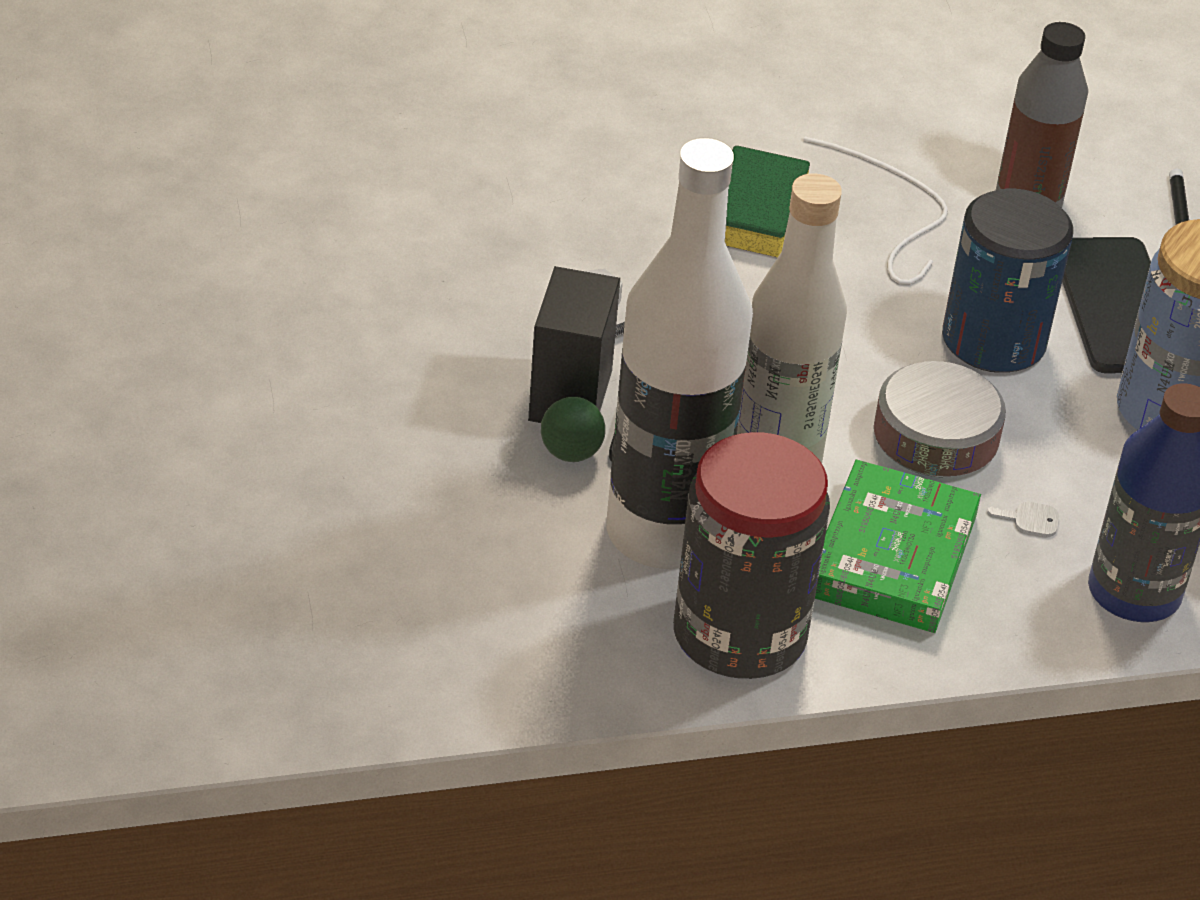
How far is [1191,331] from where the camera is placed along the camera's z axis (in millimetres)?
1804

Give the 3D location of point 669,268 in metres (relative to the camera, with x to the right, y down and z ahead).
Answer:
(0.041, -0.106, 1.624)

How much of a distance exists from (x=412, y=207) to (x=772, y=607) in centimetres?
51.1

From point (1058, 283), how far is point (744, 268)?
233 millimetres

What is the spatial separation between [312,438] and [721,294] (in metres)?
0.339

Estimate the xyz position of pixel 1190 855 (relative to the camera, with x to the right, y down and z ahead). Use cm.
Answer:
(53.1, 36.4, 248.9)

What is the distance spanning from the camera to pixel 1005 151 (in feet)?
6.660

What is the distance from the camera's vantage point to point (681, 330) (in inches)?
64.21

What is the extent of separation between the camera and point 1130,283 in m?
1.988

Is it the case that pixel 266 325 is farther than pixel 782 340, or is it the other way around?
pixel 266 325

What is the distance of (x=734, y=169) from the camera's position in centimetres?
202.8

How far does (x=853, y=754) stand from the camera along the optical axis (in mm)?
2550

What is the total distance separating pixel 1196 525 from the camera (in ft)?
5.588

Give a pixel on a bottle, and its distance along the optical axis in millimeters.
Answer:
(1046, 116), 1982 millimeters

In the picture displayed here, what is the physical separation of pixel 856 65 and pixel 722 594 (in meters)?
0.670

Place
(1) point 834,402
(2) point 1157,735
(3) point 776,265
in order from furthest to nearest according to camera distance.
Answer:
(2) point 1157,735, (1) point 834,402, (3) point 776,265

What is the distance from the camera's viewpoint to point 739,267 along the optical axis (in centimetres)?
198.6

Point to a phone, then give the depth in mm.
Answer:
[1106,295], 1976 mm

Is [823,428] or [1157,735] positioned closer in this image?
[823,428]
